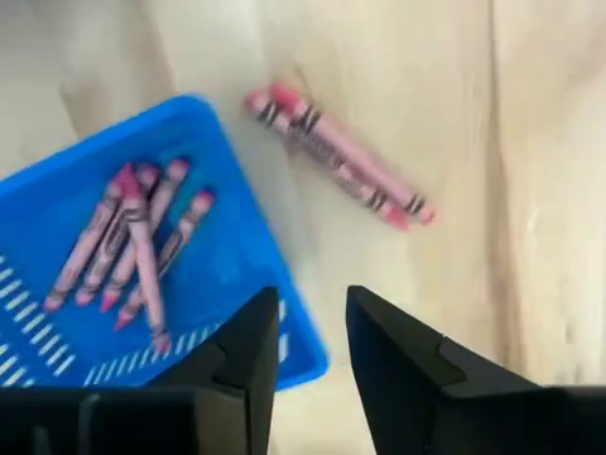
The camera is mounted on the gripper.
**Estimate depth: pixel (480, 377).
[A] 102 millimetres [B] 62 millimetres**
B

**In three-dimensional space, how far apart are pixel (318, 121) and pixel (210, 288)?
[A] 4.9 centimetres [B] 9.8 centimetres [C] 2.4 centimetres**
B

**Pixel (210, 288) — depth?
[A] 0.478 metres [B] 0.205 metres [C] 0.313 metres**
B

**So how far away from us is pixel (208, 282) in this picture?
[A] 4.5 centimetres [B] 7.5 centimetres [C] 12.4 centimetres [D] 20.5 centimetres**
D

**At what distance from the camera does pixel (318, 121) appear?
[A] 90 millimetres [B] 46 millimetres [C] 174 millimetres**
C

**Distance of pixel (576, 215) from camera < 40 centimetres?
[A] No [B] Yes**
B

